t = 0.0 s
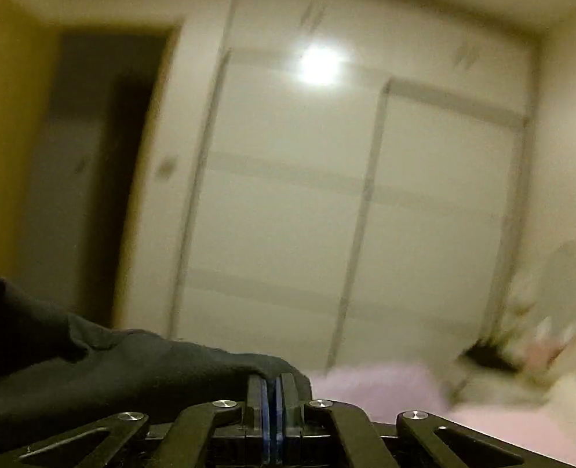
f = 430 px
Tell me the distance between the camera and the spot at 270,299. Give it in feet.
about 7.6 feet
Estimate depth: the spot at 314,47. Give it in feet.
about 7.8 feet
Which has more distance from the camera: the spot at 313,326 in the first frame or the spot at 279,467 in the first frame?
the spot at 313,326 in the first frame
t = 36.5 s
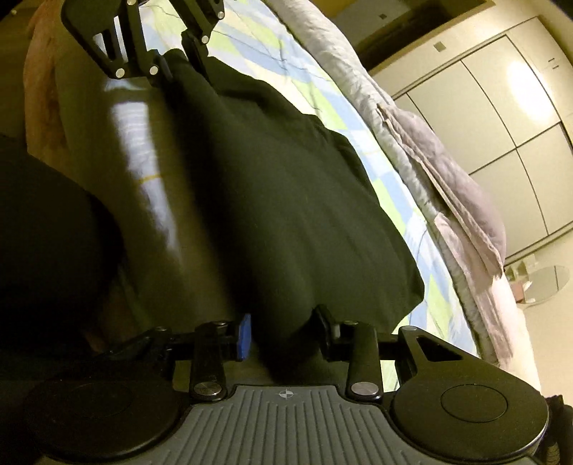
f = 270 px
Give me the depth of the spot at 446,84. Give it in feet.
about 5.5 feet
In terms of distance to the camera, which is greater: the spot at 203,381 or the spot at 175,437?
the spot at 203,381
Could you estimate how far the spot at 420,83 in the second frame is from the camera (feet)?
about 5.8 feet
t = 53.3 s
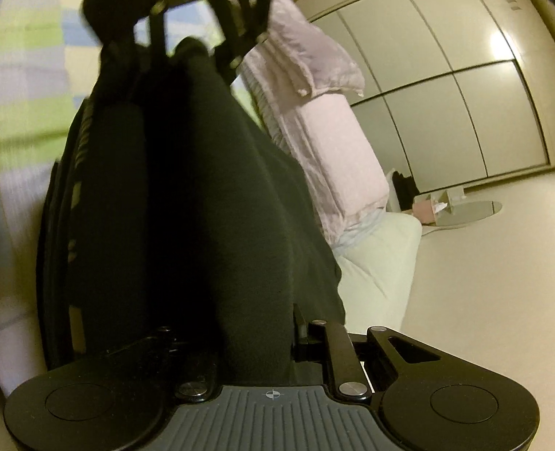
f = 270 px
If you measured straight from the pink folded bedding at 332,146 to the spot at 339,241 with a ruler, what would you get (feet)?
about 1.0 feet
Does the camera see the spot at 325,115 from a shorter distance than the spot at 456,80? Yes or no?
yes
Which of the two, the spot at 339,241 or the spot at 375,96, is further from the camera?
the spot at 375,96
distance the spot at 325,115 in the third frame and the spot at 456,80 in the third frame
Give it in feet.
about 5.6 feet
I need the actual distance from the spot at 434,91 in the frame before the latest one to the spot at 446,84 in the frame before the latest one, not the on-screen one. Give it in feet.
about 0.5 feet
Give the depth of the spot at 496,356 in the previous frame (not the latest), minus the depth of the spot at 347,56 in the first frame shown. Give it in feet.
-5.3 feet
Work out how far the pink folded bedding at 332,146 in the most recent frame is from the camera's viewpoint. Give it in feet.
about 2.7 feet
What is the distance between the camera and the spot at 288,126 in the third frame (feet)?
about 2.6 feet
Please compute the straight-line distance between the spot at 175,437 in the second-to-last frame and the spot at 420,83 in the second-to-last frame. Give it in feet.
about 8.3 feet
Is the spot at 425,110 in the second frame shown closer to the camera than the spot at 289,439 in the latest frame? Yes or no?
no
